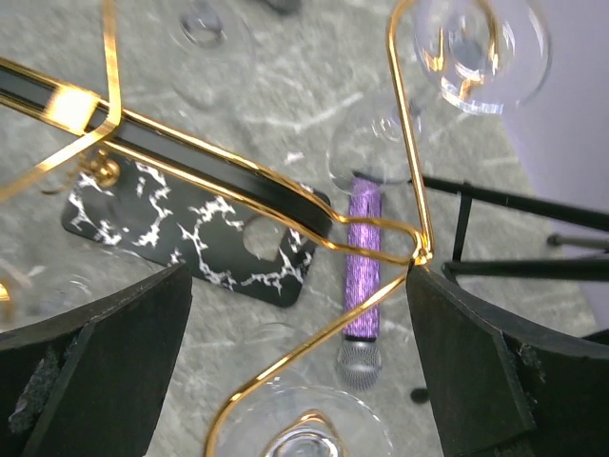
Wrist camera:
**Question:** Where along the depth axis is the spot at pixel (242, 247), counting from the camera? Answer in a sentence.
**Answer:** The spot at pixel (242, 247) sits about 41.4cm away.

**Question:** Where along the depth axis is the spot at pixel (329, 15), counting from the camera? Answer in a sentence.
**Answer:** The spot at pixel (329, 15) sits about 48.0cm away.

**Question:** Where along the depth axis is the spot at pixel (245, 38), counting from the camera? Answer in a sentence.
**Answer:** The spot at pixel (245, 38) sits about 45.6cm away.

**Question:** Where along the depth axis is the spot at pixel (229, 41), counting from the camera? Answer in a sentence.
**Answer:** The spot at pixel (229, 41) sits about 45.2cm away.

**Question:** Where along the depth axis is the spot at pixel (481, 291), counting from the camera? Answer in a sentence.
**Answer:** The spot at pixel (481, 291) sits about 48.3cm away.

